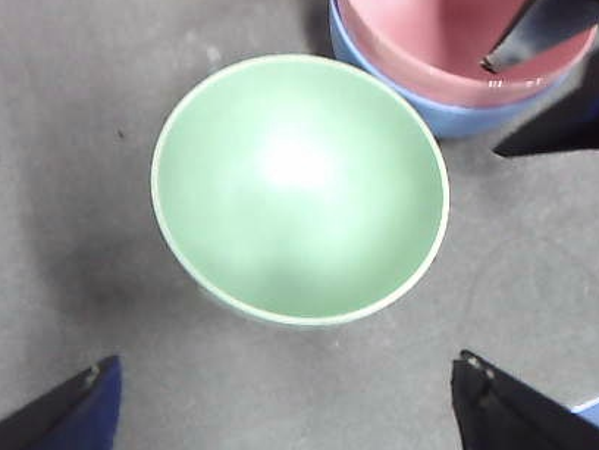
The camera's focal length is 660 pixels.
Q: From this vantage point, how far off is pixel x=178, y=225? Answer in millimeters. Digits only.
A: 329
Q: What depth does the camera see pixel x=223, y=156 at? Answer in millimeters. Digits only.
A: 381
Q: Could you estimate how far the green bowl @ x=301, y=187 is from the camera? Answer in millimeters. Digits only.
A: 398
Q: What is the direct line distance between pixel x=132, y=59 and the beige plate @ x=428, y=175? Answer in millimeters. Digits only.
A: beige plate not visible
